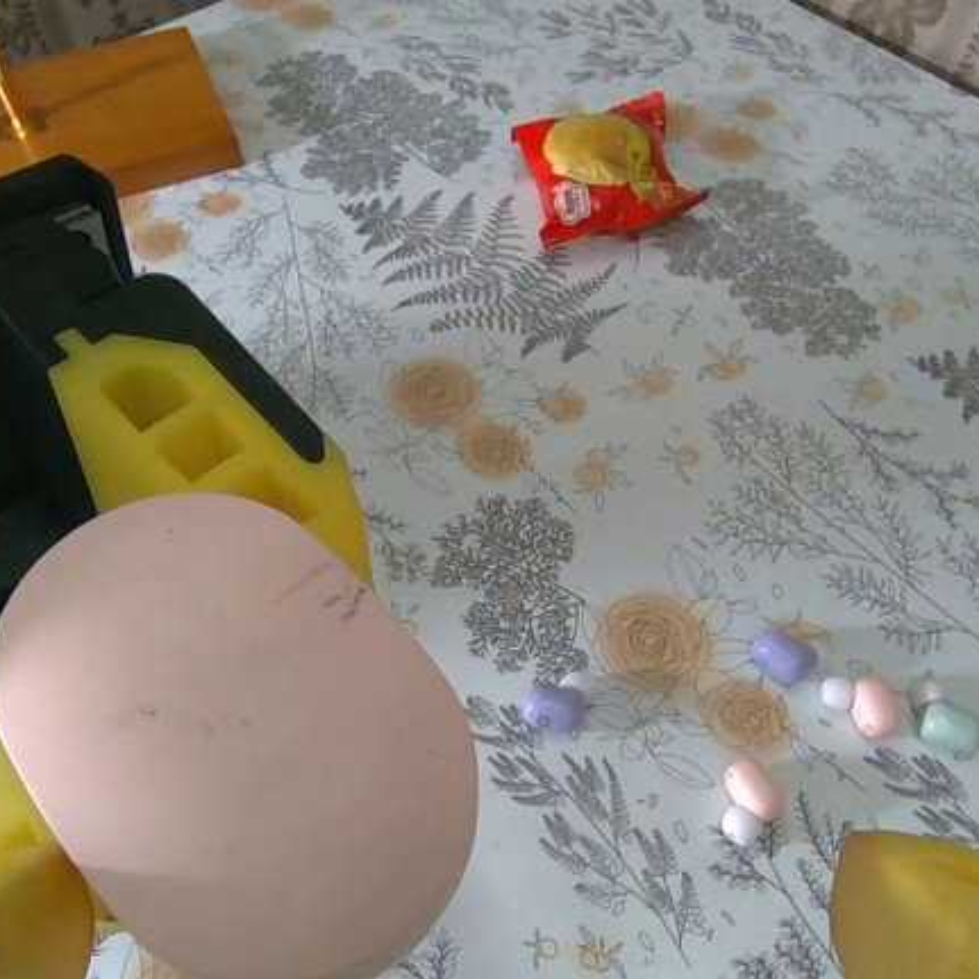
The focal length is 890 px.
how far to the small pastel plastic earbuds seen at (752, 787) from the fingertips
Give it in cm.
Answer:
22cm
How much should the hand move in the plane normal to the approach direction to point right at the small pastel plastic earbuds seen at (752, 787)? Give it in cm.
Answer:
right: 10cm, then down: 12cm
